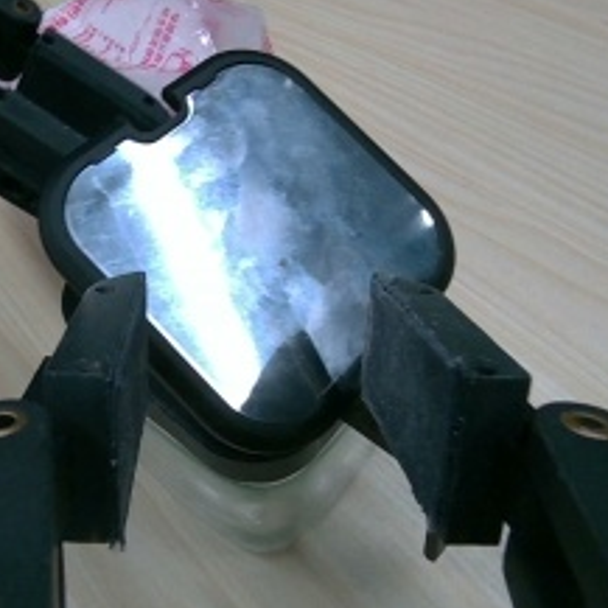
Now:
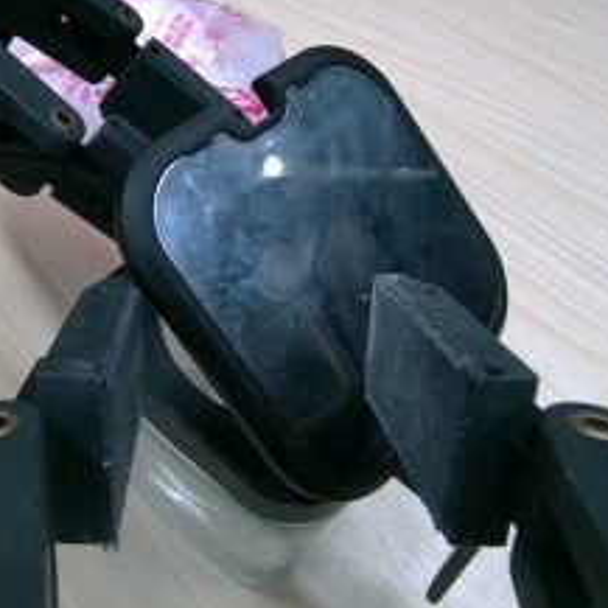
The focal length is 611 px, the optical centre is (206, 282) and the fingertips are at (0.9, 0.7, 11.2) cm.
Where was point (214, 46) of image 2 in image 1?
[202, 34]
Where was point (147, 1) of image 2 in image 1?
out of view
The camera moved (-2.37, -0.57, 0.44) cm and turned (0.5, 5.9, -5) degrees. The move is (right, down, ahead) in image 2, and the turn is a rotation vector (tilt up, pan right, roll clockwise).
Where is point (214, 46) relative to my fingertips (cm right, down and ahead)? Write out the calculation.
In image 1: (202, 34)
Lens distortion: small
Corrected for the turn = (202, 34) rotated by (-0.5, -5.9, 5) degrees = (161, 37)
Shift in x = 161 - 214 = -53 px
Pixels from centre = 161 - 206 = -45 px
Depth = (focal length * move right - pixels from centre * move ahead) / shift = (611 * (-2.37) - (-45) * 0.44) / (-53) = (-1448.07 - (-19.8)) / (-53) = -1428.27 / (-53) = 26.9 cm
Right of the camera = (x - centre x) * depth / focal length = (214 - 206) * 26.9 / 611 = 0.4 cm
Down from the camera = (y - centre y) * depth / focal length = (46 - 282) * 26.9 / 611 = -10.4 cm
From the fingertips = (right, down, depth) - fingertips = (0.4, -10.4, 26.9) - (0.9, 0.7, 11.2) = (-0.5, -11.1, 15.7) cm
Between the fingers? no
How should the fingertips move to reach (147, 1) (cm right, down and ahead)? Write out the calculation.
In image 1: out of view, so can't triangulate
Depth by eye: about 28.5 cm
Right of the camera = (x - centre x) * depth / focal length = (147 - 206) * 28.5 / 611 = -2.8 cm
Down from the camera = (y - centre y) * depth / focal length = (1 - 282) * 28.5 / 611 = -13.1 cm
From the fingertips = (right, down, depth) - fingertips = (-2.8, -13.1, 28.5) - (0.9, 0.7, 11.2) = (-3.7, -13.8, 17.3) cm
Between the fingers? no
